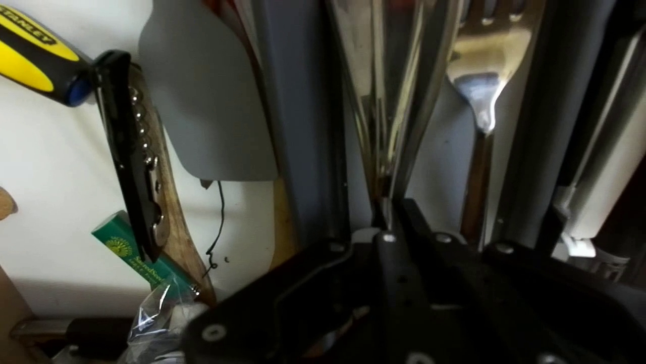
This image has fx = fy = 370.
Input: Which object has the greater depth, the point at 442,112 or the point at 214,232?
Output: the point at 214,232
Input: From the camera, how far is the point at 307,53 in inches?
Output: 5.8 in
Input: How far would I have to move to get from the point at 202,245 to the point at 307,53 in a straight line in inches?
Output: 6.4 in
